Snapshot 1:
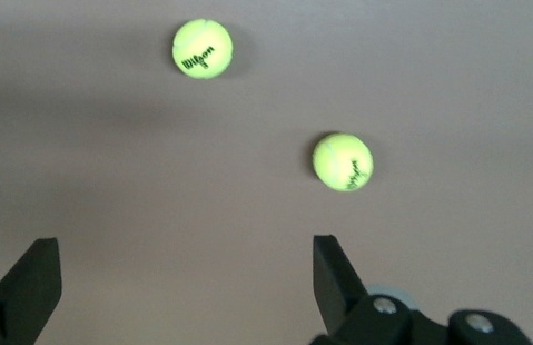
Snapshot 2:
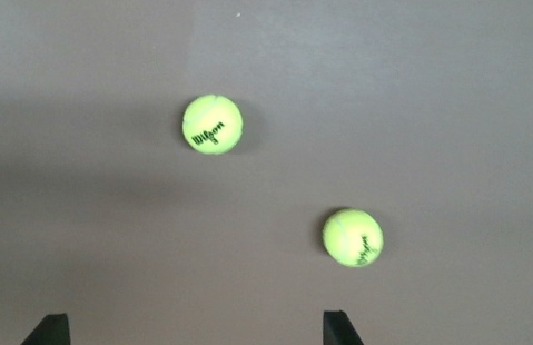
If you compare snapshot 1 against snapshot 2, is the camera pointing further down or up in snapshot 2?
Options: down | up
up
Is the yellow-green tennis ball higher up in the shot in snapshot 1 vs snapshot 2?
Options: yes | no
yes
